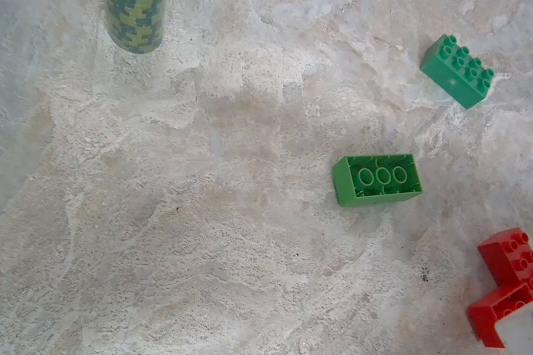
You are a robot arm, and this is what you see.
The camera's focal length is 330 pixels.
Q1. If the photo were flipped upside down, which of the green brick located at (372, 179) or the red lego located at (509, 256) would end up nearer the top edge?
A1. The red lego.

Q2. Suppose a bug flipped the camera feed horizontally. Would the red lego located at (509, 256) then show up to the right or left of the green brick located at (372, 179)?
A2. Left.

Q3. To drag the green brick located at (372, 179) away from the centre of the photo, which way should it be pulled, right or left?
A3. Right.

Q4. Would pulling the red lego located at (509, 256) to the right bring it closer to the centre of the photo?
A4. No.

